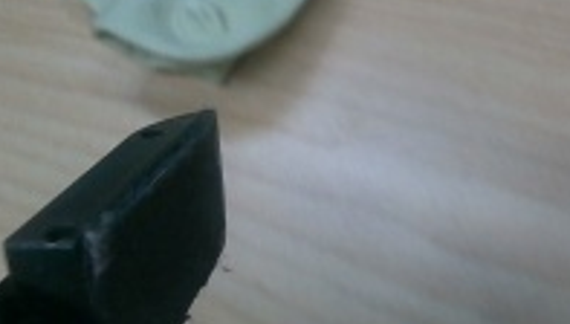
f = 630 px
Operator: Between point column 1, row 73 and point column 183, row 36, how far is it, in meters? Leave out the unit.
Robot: 0.066
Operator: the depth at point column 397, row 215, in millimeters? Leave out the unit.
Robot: 157
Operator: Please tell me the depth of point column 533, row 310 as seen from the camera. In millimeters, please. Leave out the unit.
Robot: 137
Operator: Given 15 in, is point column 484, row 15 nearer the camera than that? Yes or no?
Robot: Yes
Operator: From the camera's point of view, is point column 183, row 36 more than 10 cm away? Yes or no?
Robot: Yes
